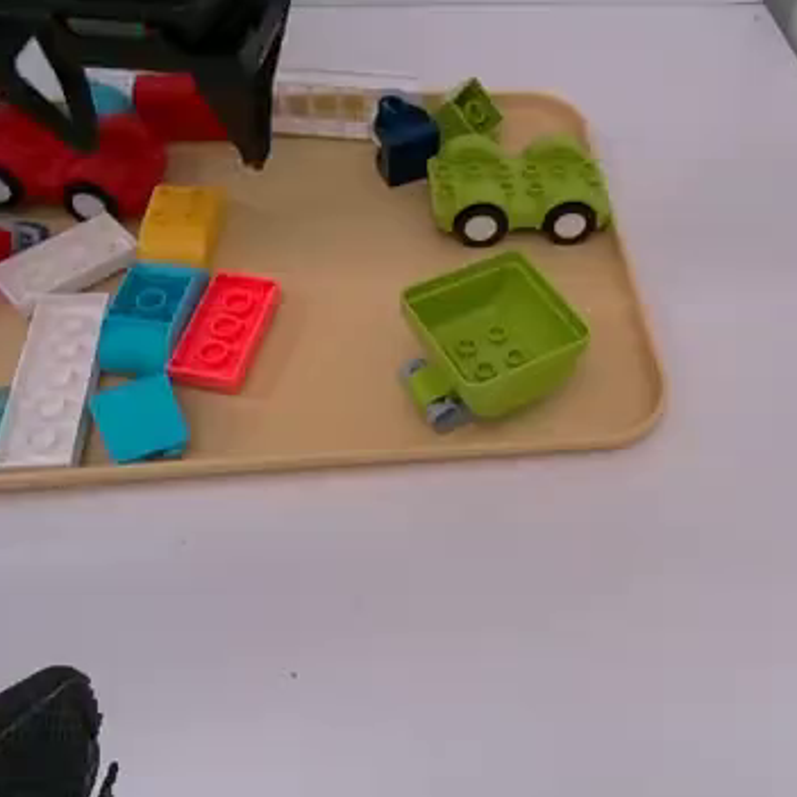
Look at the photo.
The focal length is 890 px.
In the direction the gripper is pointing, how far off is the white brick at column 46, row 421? 0.260m
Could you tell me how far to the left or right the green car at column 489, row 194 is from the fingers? left 0.019m
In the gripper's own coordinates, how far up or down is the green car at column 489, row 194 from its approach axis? down 0.039m
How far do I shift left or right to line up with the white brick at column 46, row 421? left 0.203m
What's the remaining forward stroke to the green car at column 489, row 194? 0.390m
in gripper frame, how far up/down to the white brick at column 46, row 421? down 0.104m
